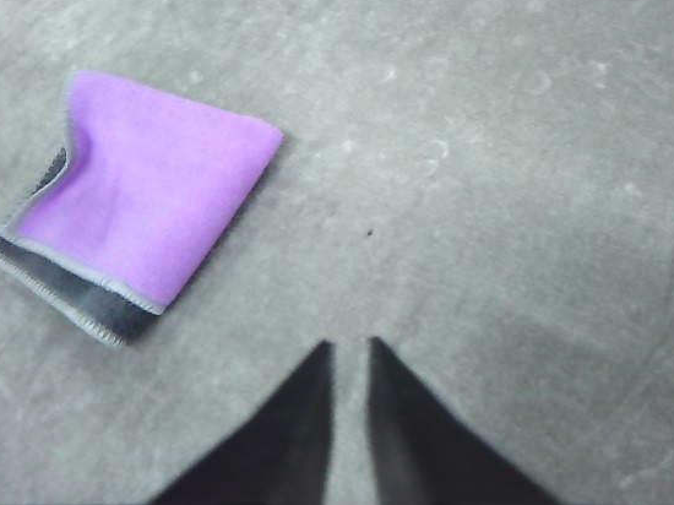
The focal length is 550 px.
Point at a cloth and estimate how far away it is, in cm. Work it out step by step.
Position in the image: (151, 177)
Edge pixels: (52, 304), (184, 100)
Span in pixels = sqrt((184 - 52)**2 + (304 - 100)**2) = 243 px
True span ~ 12.7 cm
Distance = focal length * true span / span in pixels = 550 * 12.7 / 243 = 28.7 cm
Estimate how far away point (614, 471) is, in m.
0.202
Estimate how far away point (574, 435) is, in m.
0.211
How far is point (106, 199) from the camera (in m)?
0.306
